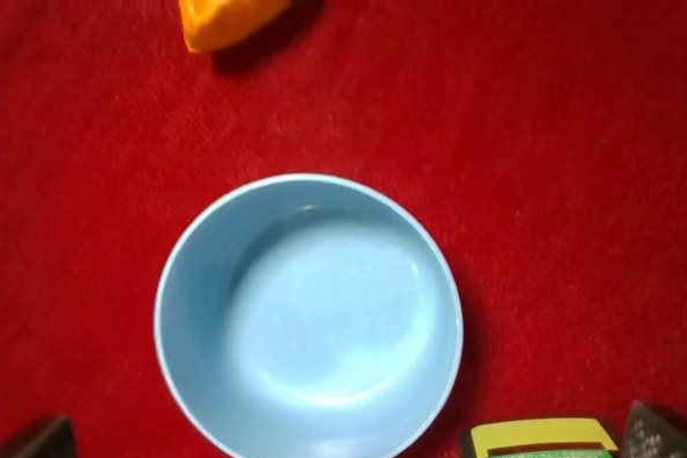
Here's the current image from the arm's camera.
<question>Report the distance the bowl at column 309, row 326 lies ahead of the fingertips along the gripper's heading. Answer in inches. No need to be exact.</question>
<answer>7 inches or so.</answer>
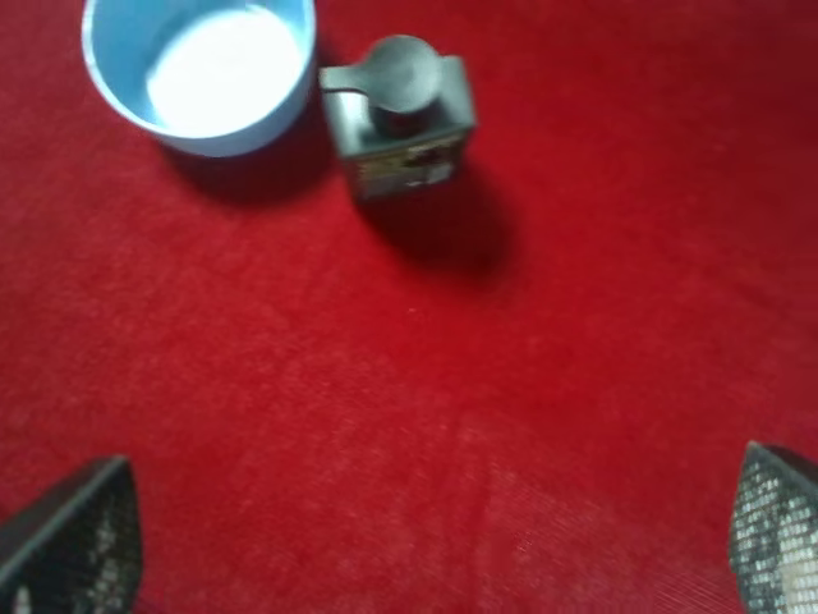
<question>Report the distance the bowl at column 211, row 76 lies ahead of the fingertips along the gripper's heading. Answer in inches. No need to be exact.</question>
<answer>14 inches or so.</answer>
